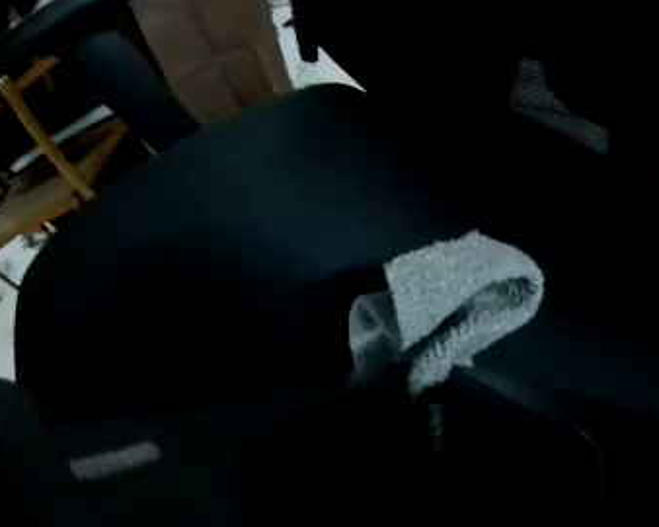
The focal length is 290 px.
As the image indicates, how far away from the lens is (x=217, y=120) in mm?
768

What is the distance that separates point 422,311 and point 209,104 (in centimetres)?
84.0

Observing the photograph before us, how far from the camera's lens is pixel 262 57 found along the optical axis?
2.188 ft

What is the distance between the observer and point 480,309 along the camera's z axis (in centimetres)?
9.6

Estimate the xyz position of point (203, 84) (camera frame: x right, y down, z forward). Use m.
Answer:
(-0.345, -0.430, 0.688)

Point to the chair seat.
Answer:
(197,246)

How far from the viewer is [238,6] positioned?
0.554 metres

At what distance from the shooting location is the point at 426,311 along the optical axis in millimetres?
98

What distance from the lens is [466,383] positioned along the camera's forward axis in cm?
8.3

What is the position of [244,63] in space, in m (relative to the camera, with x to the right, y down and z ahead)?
(-0.244, -0.486, 0.671)

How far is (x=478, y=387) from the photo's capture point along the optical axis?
77 millimetres

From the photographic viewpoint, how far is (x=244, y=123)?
0.269 meters

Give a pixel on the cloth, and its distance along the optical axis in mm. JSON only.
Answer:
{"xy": [449, 301], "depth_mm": 97}
